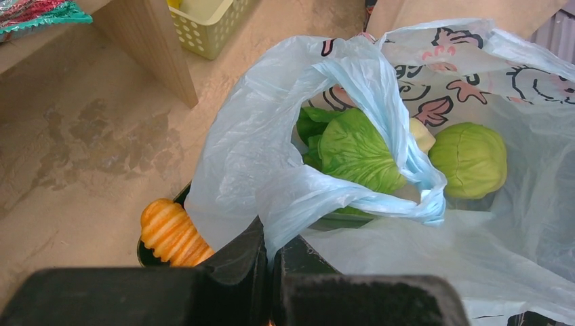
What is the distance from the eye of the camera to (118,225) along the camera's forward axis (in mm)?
344

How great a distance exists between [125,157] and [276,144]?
0.284 metres

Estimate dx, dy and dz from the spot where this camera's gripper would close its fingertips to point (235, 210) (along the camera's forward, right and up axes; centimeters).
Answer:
(1.7, -2.4, -0.1)

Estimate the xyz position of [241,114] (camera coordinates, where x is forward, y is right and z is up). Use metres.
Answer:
(0.187, -0.033, 0.033)

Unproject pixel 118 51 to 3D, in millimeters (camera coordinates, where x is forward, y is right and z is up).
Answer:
(403, -243, 159)

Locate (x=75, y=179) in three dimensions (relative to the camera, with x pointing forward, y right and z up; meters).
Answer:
(0.351, -0.264, -0.017)

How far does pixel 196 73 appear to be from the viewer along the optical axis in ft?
1.355

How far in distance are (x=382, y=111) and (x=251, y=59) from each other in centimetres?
33.5

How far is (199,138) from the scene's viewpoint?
387 mm

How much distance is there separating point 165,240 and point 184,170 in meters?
0.103

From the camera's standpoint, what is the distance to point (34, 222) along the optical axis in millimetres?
332

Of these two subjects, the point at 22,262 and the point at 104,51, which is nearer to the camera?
the point at 22,262

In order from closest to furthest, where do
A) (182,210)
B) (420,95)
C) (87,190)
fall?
(420,95), (182,210), (87,190)

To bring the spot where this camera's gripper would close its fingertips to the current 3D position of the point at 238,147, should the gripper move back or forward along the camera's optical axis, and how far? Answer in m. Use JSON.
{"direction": "forward", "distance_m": 0.027}

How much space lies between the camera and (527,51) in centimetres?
20.0

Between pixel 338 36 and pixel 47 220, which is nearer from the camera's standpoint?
pixel 47 220

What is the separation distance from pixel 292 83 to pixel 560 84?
0.659ft

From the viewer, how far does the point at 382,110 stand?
0.141 m

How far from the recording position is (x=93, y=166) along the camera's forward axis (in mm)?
358

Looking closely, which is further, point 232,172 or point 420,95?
point 420,95

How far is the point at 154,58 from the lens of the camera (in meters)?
0.332

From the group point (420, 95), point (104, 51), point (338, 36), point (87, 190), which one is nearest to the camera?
point (420, 95)

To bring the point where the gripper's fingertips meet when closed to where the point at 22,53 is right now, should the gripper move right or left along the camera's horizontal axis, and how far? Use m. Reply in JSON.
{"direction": "left", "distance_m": 0.154}

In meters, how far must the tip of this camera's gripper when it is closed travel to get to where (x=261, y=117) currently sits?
0.065

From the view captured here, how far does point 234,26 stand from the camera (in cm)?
42.9

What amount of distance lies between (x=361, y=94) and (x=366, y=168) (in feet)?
0.421

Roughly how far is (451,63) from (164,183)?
33.2 centimetres
